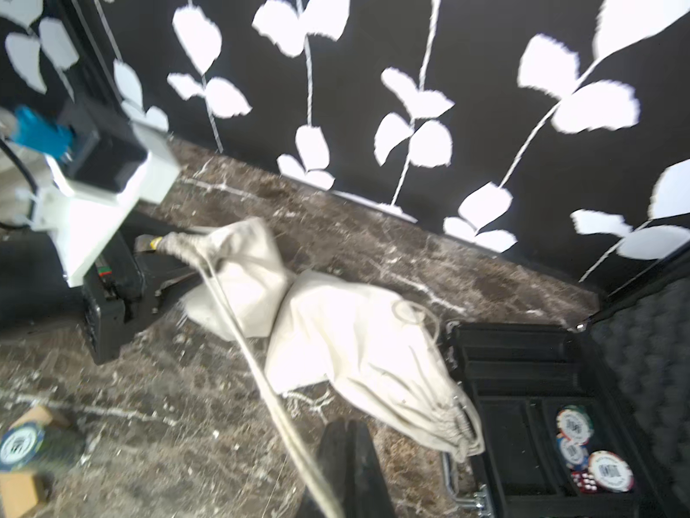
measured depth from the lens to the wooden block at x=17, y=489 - 0.29 metres
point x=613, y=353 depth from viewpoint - 0.41 metres
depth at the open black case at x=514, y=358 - 0.43 metres
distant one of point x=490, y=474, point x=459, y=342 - point x=459, y=342
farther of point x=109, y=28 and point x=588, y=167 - point x=109, y=28
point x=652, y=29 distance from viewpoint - 0.34 metres
